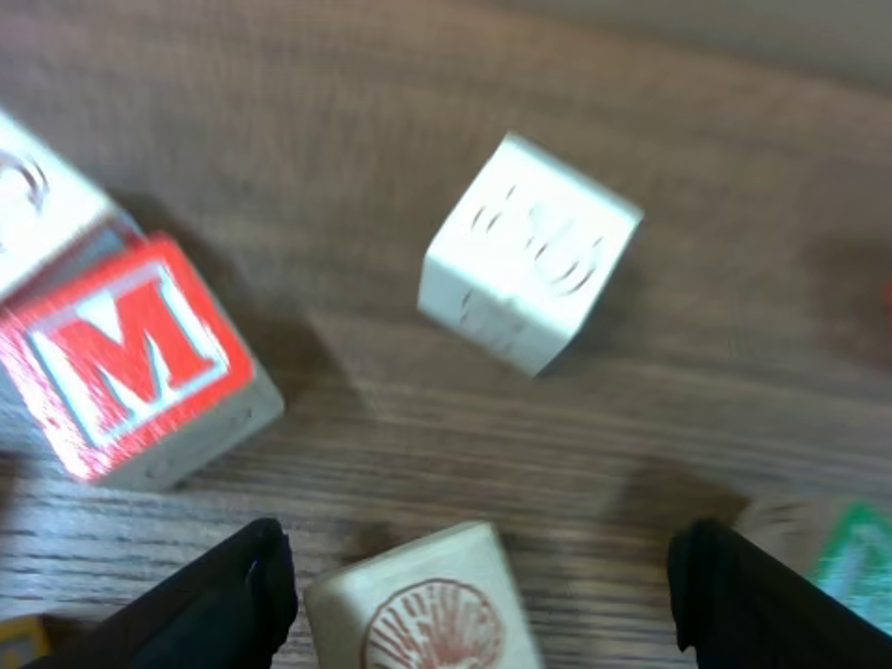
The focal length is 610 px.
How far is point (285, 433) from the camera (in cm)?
12.6
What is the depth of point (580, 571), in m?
0.13
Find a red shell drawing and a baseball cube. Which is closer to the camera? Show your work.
Red shell drawing: pixel (438, 632), depth ≈ 8.7 cm
Baseball cube: pixel (533, 235), depth ≈ 11.3 cm
Comparison: 8.7 < 11.3
Answer: red shell drawing
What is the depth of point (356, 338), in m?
0.14
